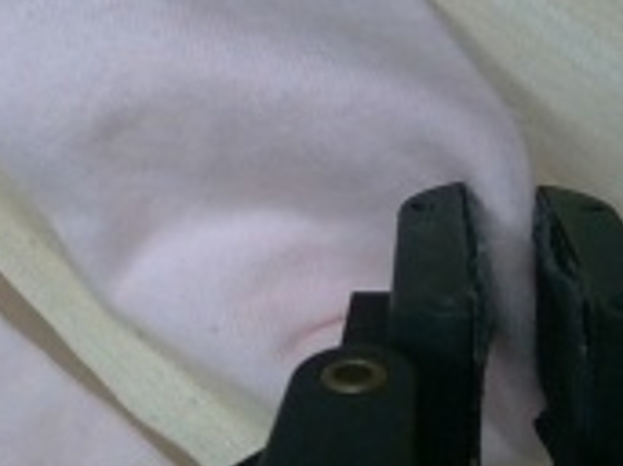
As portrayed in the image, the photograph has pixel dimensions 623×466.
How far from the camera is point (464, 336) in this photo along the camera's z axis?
7.1cm

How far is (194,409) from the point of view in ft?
0.441

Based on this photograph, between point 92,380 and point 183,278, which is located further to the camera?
point 92,380

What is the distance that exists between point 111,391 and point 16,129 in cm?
4.8

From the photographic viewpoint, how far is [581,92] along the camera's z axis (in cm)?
12.6

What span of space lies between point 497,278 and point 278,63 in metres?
0.041

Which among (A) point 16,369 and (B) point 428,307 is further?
(A) point 16,369

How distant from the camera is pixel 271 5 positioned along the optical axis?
0.379 feet

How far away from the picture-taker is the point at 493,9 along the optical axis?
134mm

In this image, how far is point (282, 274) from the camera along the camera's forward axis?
0.105 meters

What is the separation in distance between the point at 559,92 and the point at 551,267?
54mm

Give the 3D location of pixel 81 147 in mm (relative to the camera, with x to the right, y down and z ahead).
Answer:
(-31, -12, 113)

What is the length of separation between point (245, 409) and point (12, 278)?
0.050 meters

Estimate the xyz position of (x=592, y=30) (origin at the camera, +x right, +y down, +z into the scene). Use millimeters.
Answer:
(48, -34, 128)

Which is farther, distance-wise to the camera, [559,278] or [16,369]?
[16,369]

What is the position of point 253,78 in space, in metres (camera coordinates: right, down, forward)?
(-0.007, -0.021, 0.106)

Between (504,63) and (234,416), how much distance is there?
7.4cm

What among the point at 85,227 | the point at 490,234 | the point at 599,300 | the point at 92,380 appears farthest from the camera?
the point at 92,380

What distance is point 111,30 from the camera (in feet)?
0.376

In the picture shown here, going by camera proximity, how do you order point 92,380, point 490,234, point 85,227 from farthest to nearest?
point 92,380 → point 85,227 → point 490,234

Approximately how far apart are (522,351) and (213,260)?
0.138 feet

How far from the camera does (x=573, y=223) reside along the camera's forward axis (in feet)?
0.281

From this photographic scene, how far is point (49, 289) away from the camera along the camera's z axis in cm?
14.6
